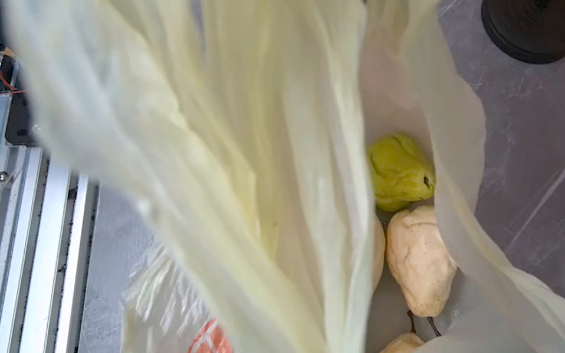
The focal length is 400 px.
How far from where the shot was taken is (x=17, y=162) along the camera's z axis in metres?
0.42

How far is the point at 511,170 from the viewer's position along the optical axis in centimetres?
38.1

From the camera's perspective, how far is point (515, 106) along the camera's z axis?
0.40m

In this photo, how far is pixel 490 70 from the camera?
0.42 meters

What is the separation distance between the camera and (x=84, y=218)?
1.326 ft

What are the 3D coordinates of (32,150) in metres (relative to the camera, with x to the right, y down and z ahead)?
(-0.236, -0.022, 0.429)

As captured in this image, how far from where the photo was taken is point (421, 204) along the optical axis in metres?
0.33

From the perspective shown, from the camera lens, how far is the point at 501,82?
0.41 m

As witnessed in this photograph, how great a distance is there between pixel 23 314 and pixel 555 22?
1.987ft

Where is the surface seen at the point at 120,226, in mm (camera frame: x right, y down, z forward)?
(-147, 45, 399)

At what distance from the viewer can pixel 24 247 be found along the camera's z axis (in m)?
0.40

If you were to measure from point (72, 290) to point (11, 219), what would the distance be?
87 millimetres

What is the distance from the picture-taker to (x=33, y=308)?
0.38 meters

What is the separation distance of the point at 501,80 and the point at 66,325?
0.49 meters

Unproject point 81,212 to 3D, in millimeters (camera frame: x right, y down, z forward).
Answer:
(-183, 32, 405)

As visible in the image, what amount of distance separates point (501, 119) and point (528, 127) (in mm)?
30
